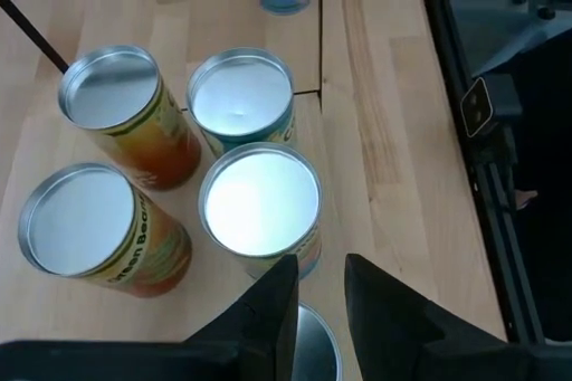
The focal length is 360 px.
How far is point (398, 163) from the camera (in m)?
0.353
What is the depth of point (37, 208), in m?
0.208
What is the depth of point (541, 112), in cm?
42.3
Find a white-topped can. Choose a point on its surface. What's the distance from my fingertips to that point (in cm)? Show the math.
Where the fingertips would meet: at (319, 267), depth ≈ 11.0 cm
White-topped can: at (261, 190), depth ≈ 20.4 cm
Ahead = object depth − fingertip depth = 20.4 − 11.0 = 9.4 cm
Right of the fingertips ≈ -2.3 cm
Down from the fingertips ≈ -2.7 cm
Distance = √(ahead² + right² + down²) = √(9.4² + (-2.3)² + (-2.7)²) = 10.0 cm
